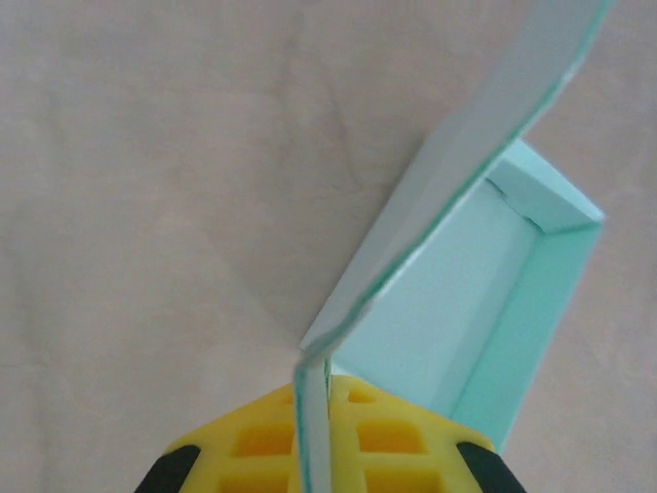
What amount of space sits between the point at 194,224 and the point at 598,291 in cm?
26.9

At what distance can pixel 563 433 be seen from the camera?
0.834ft

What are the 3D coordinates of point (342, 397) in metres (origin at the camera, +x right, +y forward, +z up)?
(0.004, 0.079, -0.029)

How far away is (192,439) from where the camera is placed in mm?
65

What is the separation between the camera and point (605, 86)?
0.982ft

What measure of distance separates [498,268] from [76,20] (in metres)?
0.263

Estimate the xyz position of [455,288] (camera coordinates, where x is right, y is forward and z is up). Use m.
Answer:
(0.077, 0.235, -0.023)

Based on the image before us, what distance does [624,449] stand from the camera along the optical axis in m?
0.268

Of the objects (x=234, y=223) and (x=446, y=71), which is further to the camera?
(x=446, y=71)

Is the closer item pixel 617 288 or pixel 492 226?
pixel 492 226

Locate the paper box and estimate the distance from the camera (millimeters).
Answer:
[462, 298], 236 millimeters

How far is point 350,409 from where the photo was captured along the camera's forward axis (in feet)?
0.242

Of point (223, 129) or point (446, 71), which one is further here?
point (446, 71)

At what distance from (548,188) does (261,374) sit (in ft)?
0.604

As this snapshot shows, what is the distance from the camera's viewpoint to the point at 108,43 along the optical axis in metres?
0.198

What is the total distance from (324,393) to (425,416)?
0.020m

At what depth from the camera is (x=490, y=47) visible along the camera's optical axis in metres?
0.271

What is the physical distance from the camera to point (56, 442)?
0.571 feet
